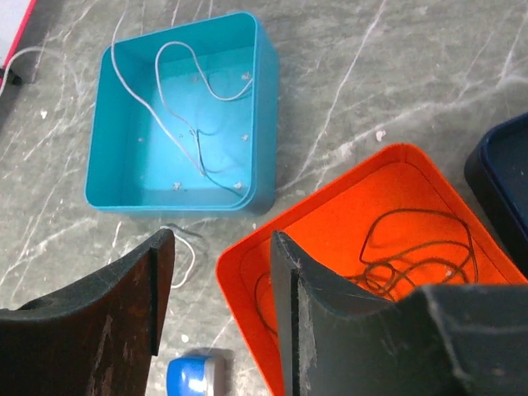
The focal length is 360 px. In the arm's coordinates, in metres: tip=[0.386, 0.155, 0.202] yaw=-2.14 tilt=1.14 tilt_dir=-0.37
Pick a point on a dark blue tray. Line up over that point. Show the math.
Dark blue tray: at (524, 162)
Spot straight below the gripper: (313, 260)
Gap right in the picture ≈ 0.165 m
Gap up in the picture ≈ 0.070 m
Picture right, in the arm's axes = (cos(yaw), sin(yaw)) = (cos(-2.14), sin(-2.14)) = (-0.539, -0.842)
Picture up, in the arm's axes = (-sin(yaw), cos(yaw)) = (0.842, -0.539)
Move = gap right · picture right + gap up · picture up = 0.165 · (-0.539, -0.842) + 0.070 · (0.842, -0.539) = (-0.030, -0.177) m
Target = tip + move = (0.386, 0.155) + (-0.030, -0.177) = (0.356, -0.022) m
Distance to move = √((-0.030)² + (-0.177)²) = 0.180 m
Lined up before the move (within 0.02 m)? 0.180 ≥ 0.02, so no
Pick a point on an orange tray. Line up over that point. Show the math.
Orange tray: at (396, 181)
Spot straight below the gripper: (313, 260)
Gap right in the picture ≈ 0.074 m
Gap up in the picture ≈ 0.064 m
Picture right, in the arm's axes = (cos(yaw), sin(yaw)) = (cos(-2.14), sin(-2.14)) = (-0.539, -0.842)
Picture up, in the arm's axes = (-sin(yaw), cos(yaw)) = (0.842, -0.539)
Move = gap right · picture right + gap up · picture up = 0.074 · (-0.539, -0.842) + 0.064 · (0.842, -0.539) = (0.014, -0.097) m
Target = tip + move = (0.386, 0.155) + (0.014, -0.097) = (0.400, 0.058) m
Distance to move = √(0.014² + (-0.097)²) = 0.098 m
Lined up before the move (within 0.02 m)? 0.098 ≥ 0.02, so no
